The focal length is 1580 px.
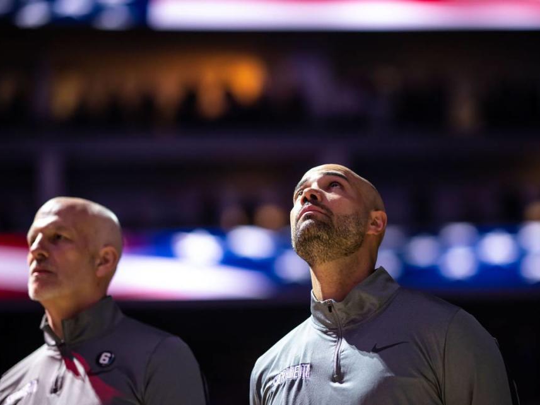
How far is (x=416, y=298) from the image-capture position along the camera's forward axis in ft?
14.5

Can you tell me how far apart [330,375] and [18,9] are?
755 centimetres

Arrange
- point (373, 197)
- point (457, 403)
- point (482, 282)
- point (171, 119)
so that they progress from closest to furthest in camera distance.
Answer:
1. point (457, 403)
2. point (373, 197)
3. point (482, 282)
4. point (171, 119)

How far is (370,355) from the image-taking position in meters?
4.17

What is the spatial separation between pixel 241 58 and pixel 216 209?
172 centimetres

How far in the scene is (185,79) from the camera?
12.7 meters

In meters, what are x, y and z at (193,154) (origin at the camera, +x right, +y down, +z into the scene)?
(-0.57, -0.36, 11.91)

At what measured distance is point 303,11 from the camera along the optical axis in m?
11.5

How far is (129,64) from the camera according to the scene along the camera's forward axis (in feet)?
42.7

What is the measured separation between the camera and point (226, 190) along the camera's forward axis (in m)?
12.1

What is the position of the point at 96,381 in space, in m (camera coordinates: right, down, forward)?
(-0.54, 0.56, 4.95)

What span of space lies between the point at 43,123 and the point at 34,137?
0.16m

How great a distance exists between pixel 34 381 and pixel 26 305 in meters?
4.57

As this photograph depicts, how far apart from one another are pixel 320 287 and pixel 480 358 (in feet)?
2.64

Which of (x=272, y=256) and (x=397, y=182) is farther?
(x=397, y=182)

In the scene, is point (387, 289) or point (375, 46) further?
point (375, 46)

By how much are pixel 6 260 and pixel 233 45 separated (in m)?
3.96

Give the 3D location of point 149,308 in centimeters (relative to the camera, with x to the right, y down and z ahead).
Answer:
(-74, 65, 973)

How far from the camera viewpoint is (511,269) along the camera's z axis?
9.84 metres

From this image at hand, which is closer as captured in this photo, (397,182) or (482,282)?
(482,282)

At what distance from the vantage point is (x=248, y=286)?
9.79 meters

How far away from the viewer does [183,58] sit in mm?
13026

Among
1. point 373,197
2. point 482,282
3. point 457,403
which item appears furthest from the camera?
point 482,282
